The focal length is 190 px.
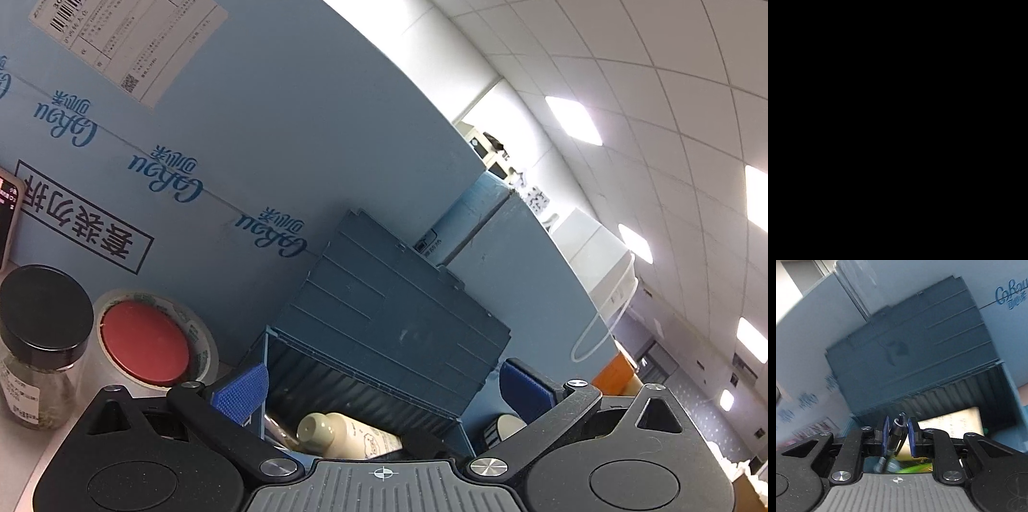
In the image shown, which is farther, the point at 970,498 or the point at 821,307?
the point at 821,307

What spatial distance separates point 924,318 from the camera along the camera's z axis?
0.618ft

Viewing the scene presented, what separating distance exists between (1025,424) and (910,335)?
0.475 ft

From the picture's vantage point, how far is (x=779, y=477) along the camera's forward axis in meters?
0.049

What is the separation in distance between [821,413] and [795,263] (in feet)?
12.319

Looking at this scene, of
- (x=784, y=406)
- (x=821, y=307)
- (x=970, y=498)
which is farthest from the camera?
(x=784, y=406)

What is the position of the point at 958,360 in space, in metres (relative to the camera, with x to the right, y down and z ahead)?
(0.059, -0.025, 0.188)

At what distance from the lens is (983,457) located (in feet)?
0.219

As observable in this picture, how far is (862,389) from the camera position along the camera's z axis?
0.242 meters

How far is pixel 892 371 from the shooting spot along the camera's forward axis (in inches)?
8.65

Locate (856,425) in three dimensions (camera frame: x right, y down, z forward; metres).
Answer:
(-0.064, 0.057, 0.261)

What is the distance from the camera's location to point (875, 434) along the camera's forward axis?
0.337 feet

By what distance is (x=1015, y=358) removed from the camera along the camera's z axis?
219 millimetres

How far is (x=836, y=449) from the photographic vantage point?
0.085 m

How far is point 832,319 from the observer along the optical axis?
0.239 m

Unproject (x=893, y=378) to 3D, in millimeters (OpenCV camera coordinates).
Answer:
(-10, -9, 222)

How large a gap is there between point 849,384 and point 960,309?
0.553 ft

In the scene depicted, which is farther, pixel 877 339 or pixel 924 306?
pixel 877 339

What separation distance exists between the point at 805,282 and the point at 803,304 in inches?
136.96

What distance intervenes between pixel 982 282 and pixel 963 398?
0.444 ft

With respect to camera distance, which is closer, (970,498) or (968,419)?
(970,498)

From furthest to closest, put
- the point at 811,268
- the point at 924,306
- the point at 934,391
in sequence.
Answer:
the point at 811,268 > the point at 934,391 > the point at 924,306

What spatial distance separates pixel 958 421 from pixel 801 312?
25.6cm
